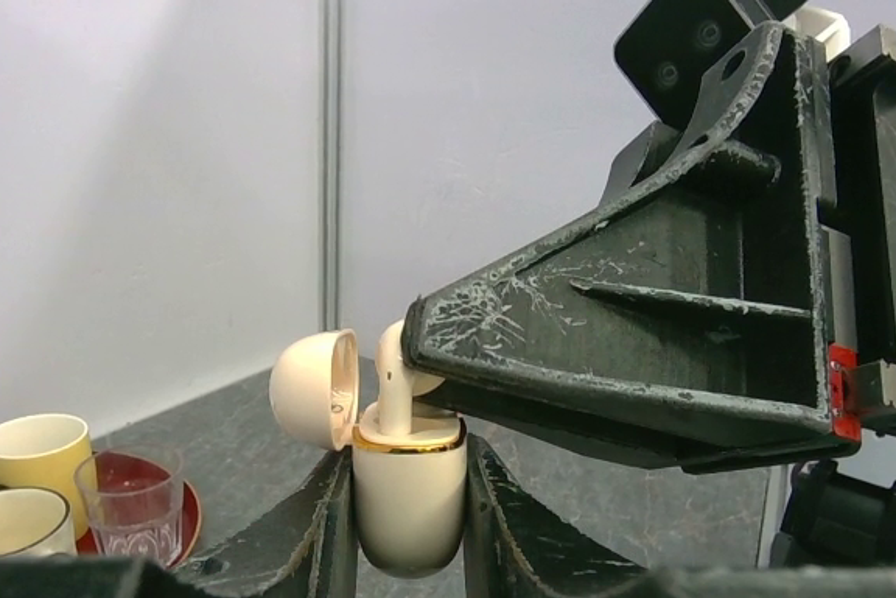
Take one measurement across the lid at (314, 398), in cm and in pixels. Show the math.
Actual span ~ 2.1 cm
Endpoints: (314, 335), (314, 444)
Span in pixels = 444 - 335 = 109 px
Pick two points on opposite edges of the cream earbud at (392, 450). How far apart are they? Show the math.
Actual span ~ 4.9 cm
Endpoints: (316, 335), (457, 548)
Span in pixels = sqrt((457 - 316)**2 + (548 - 335)**2) = 255 px
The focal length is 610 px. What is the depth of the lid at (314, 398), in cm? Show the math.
Depth = focal length * actual span / span in pixels = 610 * 2.1 / 109 = 11.8 cm
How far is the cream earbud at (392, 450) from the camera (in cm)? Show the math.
Depth = focal length * actual span / span in pixels = 610 * 4.9 / 255 = 11.7 cm
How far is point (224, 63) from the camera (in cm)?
79.4
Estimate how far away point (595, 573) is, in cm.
7.3
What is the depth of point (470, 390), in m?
0.127
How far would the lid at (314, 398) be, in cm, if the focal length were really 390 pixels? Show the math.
Depth = focal length * actual span / span in pixels = 390 * 2.1 / 109 = 7.5 cm
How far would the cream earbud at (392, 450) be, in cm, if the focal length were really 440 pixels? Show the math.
Depth = focal length * actual span / span in pixels = 440 * 4.9 / 255 = 8.5 cm
